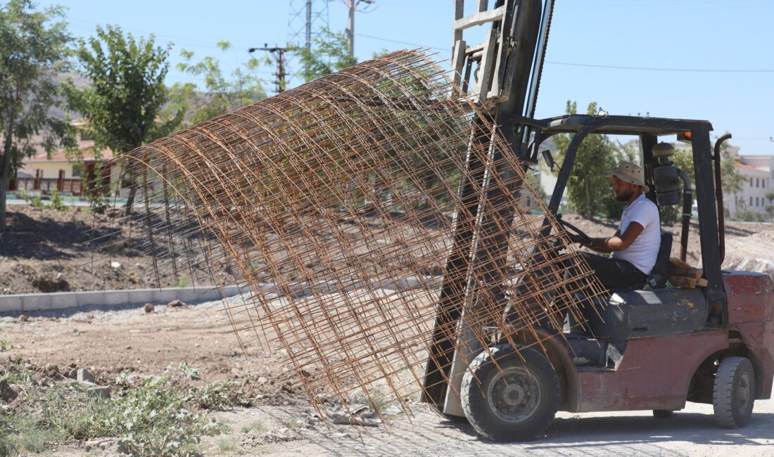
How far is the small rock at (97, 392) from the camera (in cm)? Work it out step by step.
Edge pixels: (86, 392), (110, 392)
True size ≈ 20.1 cm
Size in the image = 110 - 86 = 24 px
Focal length ≈ 830 px
Depth = focal length * true size / size in the image = 830 * 20.1 / 24 = 695.1 cm
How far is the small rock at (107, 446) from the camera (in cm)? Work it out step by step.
Edge pixels: (85, 446), (125, 446)
True size ≈ 27.7 cm
Size in the image = 125 - 85 = 40 px
Depth = focal length * true size / size in the image = 830 * 27.7 / 40 = 574.8 cm
